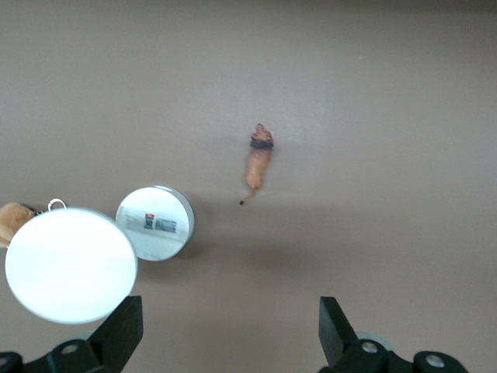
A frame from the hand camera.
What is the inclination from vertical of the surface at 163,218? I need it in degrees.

83 deg

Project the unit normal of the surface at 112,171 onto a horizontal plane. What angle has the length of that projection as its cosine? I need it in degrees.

90 deg

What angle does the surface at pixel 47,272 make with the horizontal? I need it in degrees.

8 deg

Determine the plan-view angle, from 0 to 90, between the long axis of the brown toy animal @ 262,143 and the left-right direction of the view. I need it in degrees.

76 deg

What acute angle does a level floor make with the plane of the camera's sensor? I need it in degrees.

7 deg

